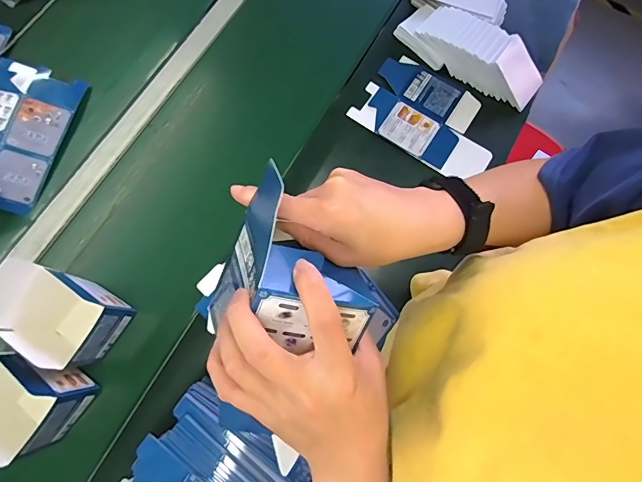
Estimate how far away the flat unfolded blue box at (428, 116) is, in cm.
71.4
